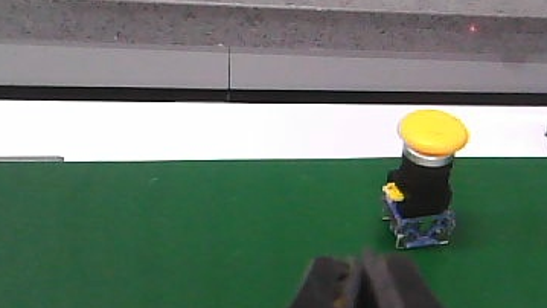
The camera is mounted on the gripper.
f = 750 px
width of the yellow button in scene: 37mm.
